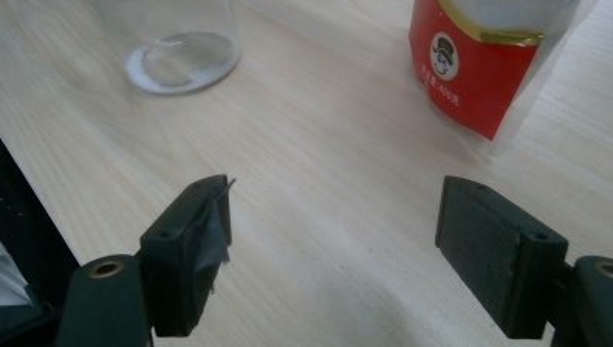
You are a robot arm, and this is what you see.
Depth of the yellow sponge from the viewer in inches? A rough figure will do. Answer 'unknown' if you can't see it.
unknown
What's the distance from my viewpoint to the spot at pixel (x=485, y=115) in inches? A rough figure will do.
Looks like 6 inches.
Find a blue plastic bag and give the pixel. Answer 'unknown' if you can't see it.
unknown
